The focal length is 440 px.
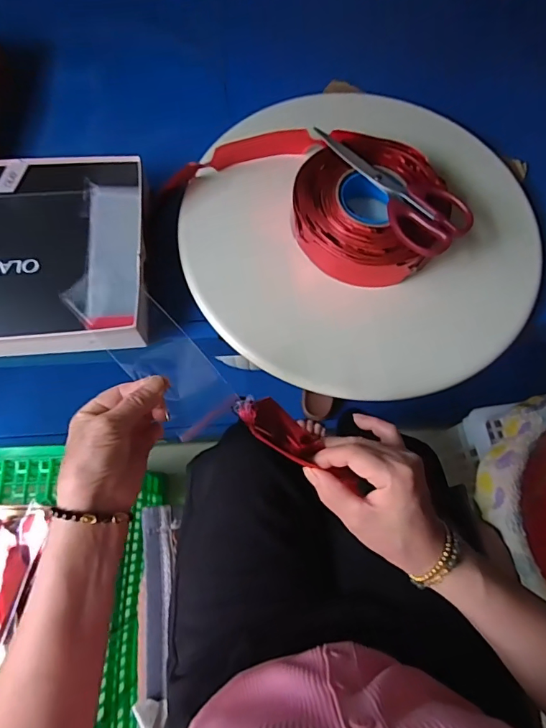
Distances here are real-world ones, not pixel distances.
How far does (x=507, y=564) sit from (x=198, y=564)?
371mm

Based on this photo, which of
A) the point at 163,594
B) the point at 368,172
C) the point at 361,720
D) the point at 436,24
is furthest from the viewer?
the point at 436,24

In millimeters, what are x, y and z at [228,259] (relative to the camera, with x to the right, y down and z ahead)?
(-50, -117, 495)

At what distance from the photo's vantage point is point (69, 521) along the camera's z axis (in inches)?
11.82

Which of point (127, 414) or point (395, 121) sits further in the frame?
point (395, 121)

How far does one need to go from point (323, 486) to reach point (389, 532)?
0.187ft

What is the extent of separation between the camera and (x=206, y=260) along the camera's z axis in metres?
0.490

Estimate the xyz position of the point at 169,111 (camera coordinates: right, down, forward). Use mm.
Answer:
(-163, -396, 693)

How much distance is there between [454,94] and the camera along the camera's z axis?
95.8cm

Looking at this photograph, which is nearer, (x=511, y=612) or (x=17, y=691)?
(x=17, y=691)

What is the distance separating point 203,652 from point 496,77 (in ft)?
3.632

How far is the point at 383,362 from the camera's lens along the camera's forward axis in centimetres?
47.8

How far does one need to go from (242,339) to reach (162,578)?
1.019ft

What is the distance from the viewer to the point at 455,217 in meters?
0.468

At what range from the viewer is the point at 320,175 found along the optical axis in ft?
1.595

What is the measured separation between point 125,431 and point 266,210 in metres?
0.305

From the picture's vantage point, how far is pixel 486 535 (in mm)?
562

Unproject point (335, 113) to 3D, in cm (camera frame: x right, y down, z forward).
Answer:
(8.0, -32.2, 56.6)

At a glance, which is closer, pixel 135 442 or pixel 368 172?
pixel 135 442

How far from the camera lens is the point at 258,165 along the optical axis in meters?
0.523

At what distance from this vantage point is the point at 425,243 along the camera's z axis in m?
0.448

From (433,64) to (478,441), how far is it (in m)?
0.843

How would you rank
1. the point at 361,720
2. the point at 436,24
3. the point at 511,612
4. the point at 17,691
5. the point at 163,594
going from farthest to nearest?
the point at 436,24, the point at 163,594, the point at 511,612, the point at 17,691, the point at 361,720
